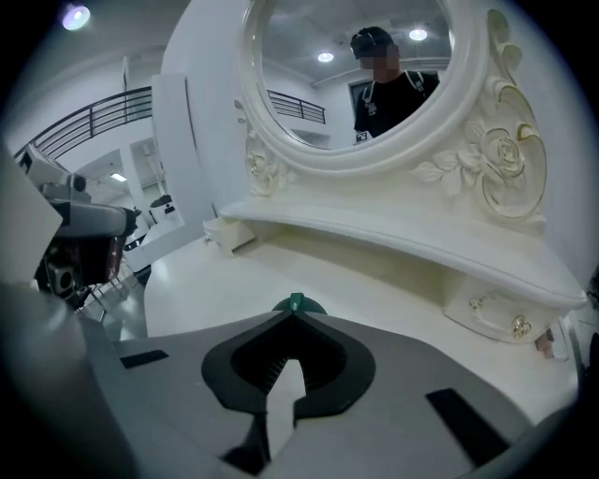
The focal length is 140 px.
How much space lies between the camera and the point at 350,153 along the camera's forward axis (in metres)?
0.212

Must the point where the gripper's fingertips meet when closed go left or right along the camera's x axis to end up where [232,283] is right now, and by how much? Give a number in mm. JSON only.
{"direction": "left", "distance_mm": 116}

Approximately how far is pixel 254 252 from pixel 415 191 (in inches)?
13.53

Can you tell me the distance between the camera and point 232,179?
61.8 centimetres

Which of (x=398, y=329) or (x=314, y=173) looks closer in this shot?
(x=398, y=329)

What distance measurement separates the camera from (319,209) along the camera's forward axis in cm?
24.5

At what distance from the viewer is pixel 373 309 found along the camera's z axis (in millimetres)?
161

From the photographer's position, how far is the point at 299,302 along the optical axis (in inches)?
4.95

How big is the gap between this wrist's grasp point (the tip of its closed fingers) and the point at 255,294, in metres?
0.134

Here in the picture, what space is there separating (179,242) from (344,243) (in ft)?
3.665

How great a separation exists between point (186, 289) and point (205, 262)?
9.6cm

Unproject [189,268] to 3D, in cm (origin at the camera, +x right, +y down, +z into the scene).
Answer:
(-28.3, 7.5, 31.0)

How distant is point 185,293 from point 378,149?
43.2 cm

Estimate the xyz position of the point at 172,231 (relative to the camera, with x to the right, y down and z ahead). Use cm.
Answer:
(-88.7, -6.0, 80.3)

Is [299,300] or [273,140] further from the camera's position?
[273,140]

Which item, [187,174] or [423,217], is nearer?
[423,217]

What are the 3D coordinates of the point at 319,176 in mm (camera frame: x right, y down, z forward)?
(43, -131, 274)

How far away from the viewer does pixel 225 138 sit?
0.518 metres

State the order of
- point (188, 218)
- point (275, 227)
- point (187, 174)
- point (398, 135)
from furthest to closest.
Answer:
point (188, 218) > point (187, 174) > point (275, 227) > point (398, 135)

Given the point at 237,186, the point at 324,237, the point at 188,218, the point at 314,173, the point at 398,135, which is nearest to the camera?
the point at 398,135

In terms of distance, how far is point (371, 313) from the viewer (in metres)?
0.156

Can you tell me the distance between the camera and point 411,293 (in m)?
0.161

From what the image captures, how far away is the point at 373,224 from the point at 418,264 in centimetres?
12.3

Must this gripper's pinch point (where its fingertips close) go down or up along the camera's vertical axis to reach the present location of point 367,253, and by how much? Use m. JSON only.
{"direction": "up", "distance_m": 0.028}

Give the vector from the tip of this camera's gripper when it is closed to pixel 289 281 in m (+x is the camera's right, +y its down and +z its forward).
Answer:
(-0.008, 0.017, 0.128)

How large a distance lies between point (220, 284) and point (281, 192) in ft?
0.907

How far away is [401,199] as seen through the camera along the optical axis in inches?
7.57
